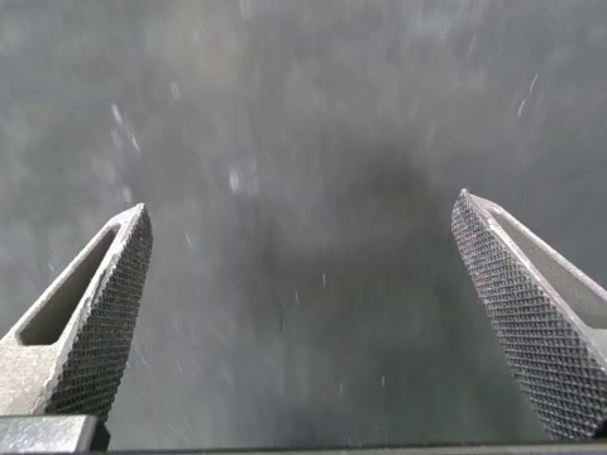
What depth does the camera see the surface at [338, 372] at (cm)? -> About 21.2 cm.
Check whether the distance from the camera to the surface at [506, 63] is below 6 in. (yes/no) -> No.
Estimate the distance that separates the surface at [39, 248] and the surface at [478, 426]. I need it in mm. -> About 260 mm.
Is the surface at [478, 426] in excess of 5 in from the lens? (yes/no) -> Yes.
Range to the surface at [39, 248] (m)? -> About 0.234 m.
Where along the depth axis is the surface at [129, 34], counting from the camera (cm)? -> About 29.6 cm.
